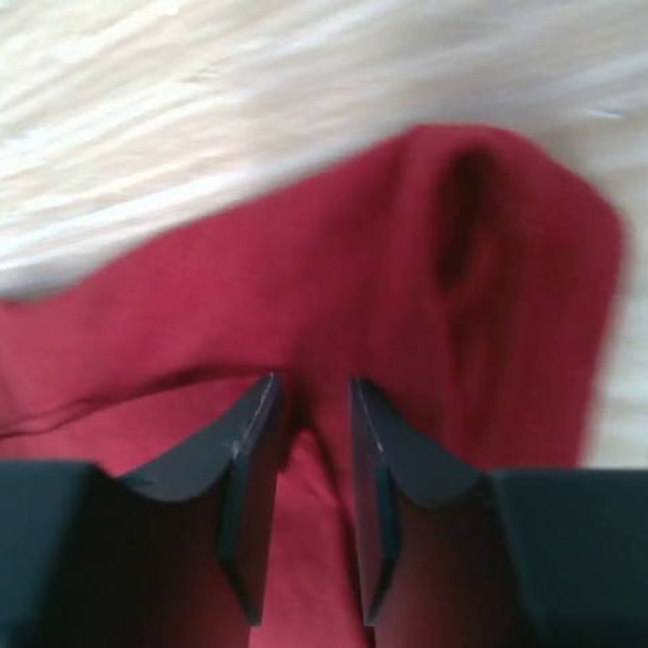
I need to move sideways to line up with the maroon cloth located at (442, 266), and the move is 31 mm to the right.
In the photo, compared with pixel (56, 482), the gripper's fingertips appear higher.
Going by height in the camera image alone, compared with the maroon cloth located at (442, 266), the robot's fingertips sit lower.
